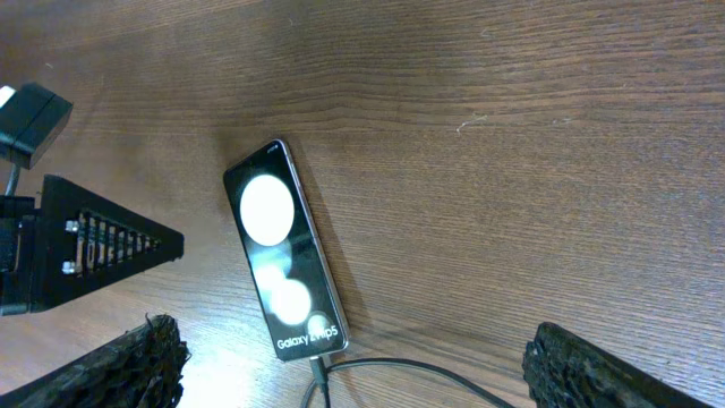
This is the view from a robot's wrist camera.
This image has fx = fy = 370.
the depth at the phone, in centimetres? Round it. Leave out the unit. 27
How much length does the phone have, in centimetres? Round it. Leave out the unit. 16
